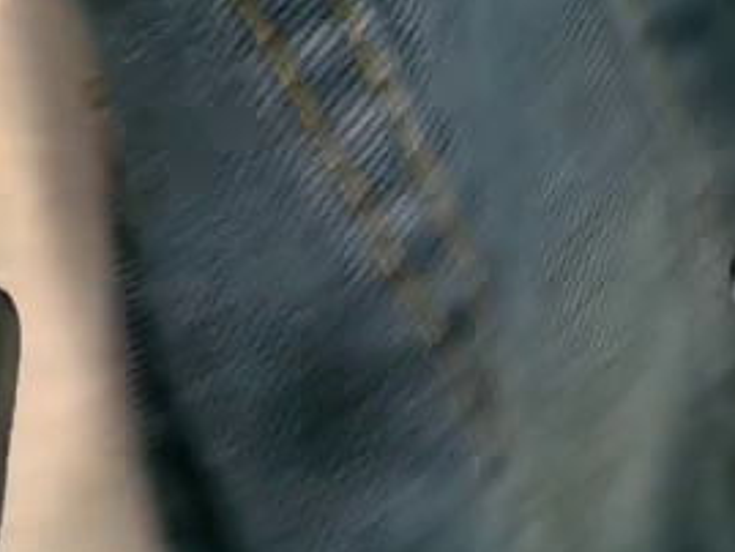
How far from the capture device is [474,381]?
0.106 m

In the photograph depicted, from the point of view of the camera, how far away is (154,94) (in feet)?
0.310

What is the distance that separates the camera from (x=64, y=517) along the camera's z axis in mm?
99

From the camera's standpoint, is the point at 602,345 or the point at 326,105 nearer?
the point at 326,105

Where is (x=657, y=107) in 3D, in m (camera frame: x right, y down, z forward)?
(0.037, -0.022, 0.139)

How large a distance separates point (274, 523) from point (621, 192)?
62mm

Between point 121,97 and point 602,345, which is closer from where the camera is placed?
point 121,97

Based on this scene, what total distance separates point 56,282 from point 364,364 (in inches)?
1.16

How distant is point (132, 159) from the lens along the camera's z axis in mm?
97

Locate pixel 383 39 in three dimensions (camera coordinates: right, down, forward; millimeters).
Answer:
(1, -21, 95)

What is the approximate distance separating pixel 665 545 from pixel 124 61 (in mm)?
82

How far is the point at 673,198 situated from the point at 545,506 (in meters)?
0.046

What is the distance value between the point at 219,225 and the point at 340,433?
0.071 feet

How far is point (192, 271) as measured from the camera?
9.7 cm

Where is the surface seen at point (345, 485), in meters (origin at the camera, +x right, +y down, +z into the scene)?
(-0.002, 0.019, 0.098)

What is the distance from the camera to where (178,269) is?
0.097 metres

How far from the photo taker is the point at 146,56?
3.69 inches

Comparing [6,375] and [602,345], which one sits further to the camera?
[602,345]

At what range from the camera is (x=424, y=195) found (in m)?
0.099

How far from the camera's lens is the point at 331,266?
9.6 centimetres
